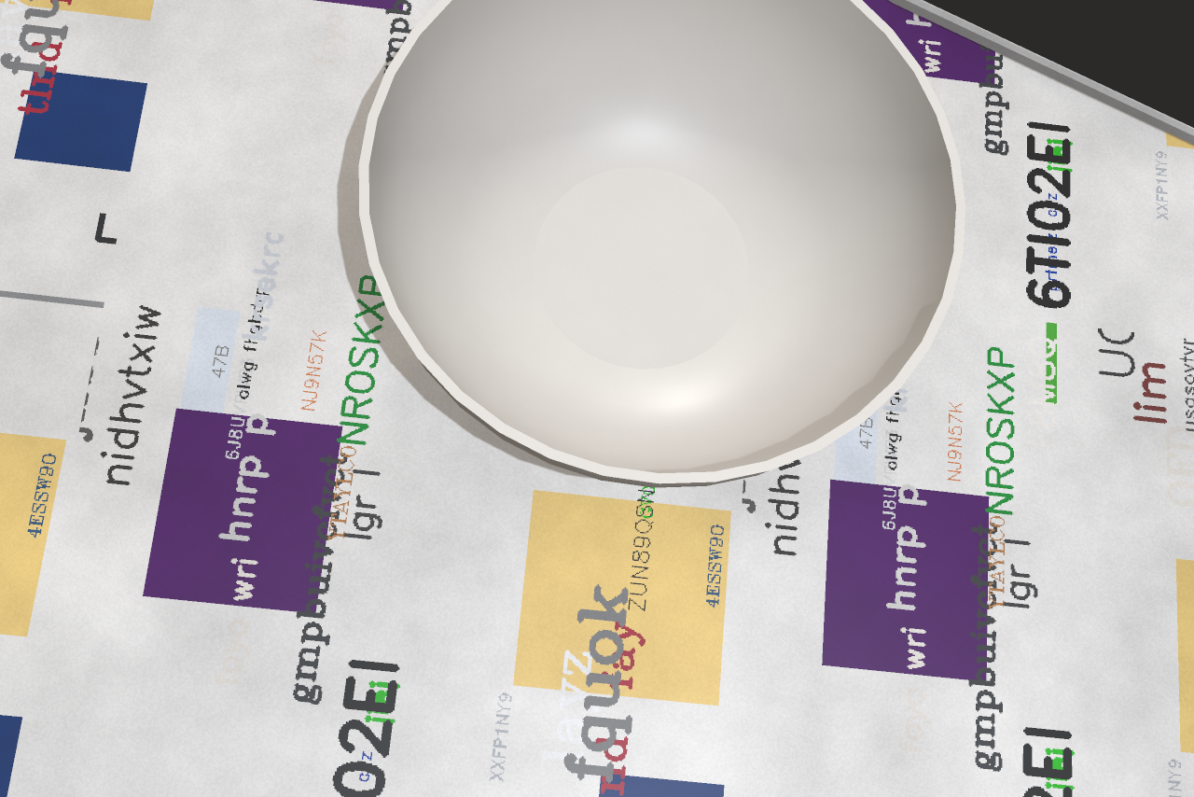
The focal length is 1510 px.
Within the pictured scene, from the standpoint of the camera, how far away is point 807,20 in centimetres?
49.4

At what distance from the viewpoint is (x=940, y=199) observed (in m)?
0.470

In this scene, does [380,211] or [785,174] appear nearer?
[380,211]

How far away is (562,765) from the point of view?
0.470 m

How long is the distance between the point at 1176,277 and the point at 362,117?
0.294m

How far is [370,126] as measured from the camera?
1.478ft

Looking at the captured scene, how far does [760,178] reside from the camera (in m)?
0.524

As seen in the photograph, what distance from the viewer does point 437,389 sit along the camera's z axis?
19.74 inches

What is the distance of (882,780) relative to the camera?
477 mm

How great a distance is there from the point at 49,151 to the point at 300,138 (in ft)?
0.277

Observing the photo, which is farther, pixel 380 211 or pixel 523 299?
pixel 523 299

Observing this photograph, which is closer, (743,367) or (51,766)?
(51,766)

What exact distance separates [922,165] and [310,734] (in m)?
0.262

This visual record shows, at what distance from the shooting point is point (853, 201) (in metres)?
0.505

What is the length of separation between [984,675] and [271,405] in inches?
9.79

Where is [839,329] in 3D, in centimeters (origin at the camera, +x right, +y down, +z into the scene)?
(8.0, -2.3, 49.5)

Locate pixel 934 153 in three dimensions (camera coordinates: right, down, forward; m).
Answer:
(0.106, -0.077, 0.472)
